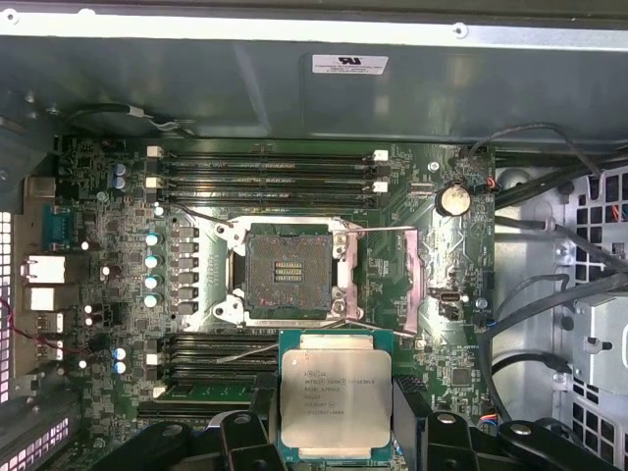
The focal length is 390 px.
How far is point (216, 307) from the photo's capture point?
26.8 cm

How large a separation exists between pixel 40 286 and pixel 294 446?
0.642ft

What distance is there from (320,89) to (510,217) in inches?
7.30

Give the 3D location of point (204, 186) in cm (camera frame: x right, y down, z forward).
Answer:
(-7.5, -3.7, 26.8)

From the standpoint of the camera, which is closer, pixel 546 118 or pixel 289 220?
pixel 546 118

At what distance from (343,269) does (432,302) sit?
0.068 m

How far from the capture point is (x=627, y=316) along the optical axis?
0.625ft

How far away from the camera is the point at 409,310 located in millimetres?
271

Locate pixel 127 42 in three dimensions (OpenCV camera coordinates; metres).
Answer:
(-0.062, -0.065, 0.127)

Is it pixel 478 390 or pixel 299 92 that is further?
pixel 478 390

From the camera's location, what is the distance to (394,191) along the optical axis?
0.891ft

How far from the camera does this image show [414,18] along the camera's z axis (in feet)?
0.396

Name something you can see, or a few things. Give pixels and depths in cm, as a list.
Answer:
- motherboard (433, 196): 27.2 cm
- cpu (335, 394): 14.5 cm

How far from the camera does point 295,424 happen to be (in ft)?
0.477

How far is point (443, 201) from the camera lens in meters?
0.267

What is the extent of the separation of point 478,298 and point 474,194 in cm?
7.3

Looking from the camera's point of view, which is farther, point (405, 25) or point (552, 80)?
point (552, 80)

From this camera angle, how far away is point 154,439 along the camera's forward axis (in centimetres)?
9.6
